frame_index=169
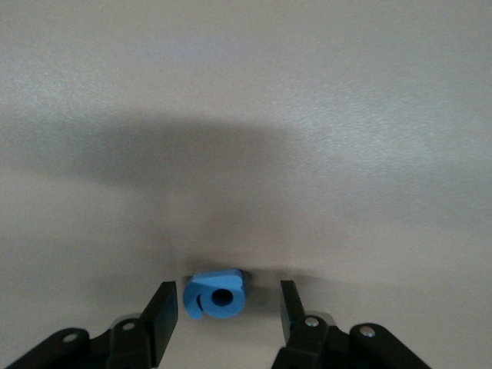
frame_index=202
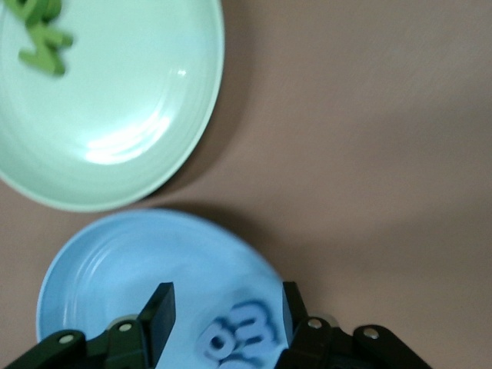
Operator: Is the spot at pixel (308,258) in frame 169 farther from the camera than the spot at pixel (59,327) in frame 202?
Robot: no
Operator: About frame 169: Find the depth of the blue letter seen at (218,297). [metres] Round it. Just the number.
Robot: 0.16
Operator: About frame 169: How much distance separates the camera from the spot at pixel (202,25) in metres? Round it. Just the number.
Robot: 0.14
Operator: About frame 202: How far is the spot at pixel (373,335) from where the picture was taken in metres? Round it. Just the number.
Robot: 0.10
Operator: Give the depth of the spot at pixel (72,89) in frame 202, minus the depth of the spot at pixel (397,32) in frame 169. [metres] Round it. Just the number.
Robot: 0.07
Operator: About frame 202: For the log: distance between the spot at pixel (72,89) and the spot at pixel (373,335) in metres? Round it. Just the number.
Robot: 0.24
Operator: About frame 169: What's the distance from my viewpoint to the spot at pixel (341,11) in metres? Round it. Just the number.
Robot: 0.14
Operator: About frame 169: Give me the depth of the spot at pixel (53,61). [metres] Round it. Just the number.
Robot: 0.15
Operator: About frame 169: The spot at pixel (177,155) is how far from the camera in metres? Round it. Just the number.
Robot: 0.15
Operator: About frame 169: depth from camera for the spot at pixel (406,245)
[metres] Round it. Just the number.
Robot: 0.16
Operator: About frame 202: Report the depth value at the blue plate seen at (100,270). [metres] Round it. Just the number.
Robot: 0.22
